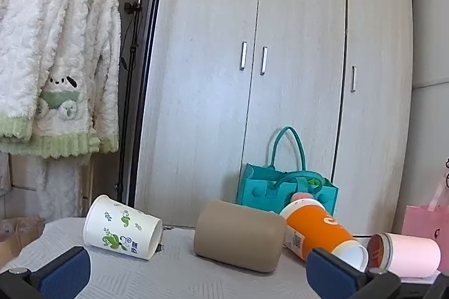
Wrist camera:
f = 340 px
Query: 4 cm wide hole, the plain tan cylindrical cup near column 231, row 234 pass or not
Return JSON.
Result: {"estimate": false}
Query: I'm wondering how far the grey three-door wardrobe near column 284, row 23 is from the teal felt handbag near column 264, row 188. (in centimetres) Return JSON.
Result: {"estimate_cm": 59.1}
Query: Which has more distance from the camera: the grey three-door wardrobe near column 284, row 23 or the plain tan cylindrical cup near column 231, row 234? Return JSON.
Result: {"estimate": "grey three-door wardrobe"}
